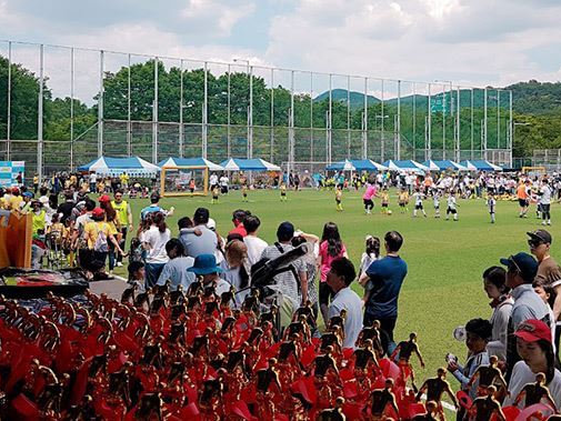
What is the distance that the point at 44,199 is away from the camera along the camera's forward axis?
66.6 feet

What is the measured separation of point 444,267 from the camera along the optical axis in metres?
18.0

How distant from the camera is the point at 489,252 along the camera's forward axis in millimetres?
20771

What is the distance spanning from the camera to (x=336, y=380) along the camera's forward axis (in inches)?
162

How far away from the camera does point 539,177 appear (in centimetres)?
6018

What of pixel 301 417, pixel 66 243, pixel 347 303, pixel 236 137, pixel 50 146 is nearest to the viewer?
pixel 301 417

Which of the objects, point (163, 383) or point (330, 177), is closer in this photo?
point (163, 383)

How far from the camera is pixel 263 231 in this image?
26032 mm

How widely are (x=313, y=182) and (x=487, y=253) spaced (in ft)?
164

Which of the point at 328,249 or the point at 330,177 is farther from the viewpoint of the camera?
the point at 330,177

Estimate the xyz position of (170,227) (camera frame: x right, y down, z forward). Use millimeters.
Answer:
(-3646, 552, 26766)

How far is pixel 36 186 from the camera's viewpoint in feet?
176

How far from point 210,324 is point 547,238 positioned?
425cm

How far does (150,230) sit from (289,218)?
19.4 m

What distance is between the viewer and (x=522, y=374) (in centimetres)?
467

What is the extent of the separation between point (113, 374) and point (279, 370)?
0.86 m

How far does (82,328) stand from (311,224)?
77.6 ft

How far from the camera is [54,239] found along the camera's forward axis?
694 inches

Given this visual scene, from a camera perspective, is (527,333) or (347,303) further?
(347,303)

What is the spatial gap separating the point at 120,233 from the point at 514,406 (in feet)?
47.7

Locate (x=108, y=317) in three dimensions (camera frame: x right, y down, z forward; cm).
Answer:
(-122, 75, 572)

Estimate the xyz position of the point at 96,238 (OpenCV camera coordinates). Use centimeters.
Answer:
(-348, 52, 1524)

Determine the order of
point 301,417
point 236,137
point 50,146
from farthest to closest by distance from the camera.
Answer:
1. point 236,137
2. point 50,146
3. point 301,417
